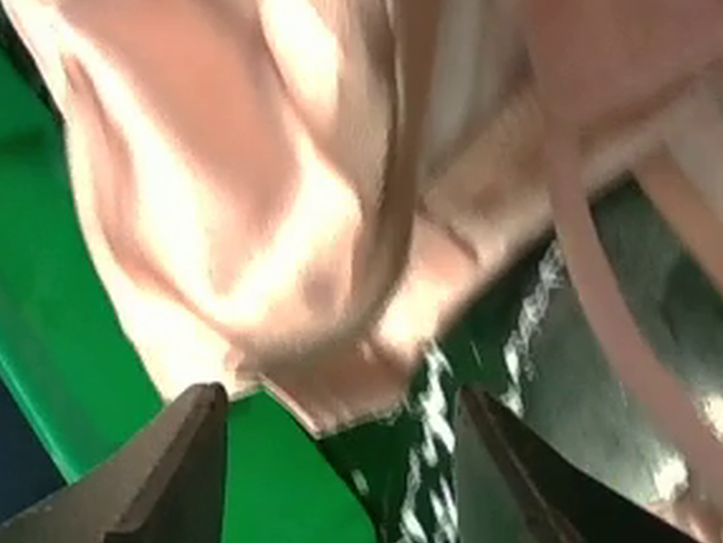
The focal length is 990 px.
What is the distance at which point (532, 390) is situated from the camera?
0.184 m

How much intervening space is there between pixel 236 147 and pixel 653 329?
7.0cm

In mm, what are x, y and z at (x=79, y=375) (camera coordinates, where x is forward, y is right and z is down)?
(255, -73, 27)

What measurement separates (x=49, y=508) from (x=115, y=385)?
6.42 inches

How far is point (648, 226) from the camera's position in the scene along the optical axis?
5.77 inches

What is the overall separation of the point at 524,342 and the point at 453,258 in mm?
31

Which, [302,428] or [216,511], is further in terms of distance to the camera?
[302,428]

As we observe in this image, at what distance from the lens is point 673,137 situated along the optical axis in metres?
0.123

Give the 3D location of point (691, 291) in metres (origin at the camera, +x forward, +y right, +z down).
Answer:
(0.145, 0.048, 0.003)

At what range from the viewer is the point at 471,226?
0.152m

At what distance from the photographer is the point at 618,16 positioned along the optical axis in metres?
0.120

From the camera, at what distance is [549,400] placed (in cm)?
18.1

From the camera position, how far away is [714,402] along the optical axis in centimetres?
14.9

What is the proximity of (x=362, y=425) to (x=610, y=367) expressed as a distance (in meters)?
0.091

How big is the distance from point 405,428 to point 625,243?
9.0 cm

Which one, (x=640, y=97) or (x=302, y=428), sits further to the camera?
(x=302, y=428)

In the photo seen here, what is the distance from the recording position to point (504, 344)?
185mm

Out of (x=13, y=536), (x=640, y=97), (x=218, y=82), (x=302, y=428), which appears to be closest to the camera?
(x=13, y=536)

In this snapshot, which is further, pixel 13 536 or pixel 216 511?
pixel 216 511

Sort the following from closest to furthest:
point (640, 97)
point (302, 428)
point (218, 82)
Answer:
point (640, 97) → point (218, 82) → point (302, 428)

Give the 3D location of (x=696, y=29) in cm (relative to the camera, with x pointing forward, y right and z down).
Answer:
(11.4, 3.8, -2.8)

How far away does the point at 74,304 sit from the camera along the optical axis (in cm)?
27.2

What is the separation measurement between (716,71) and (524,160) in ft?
0.109
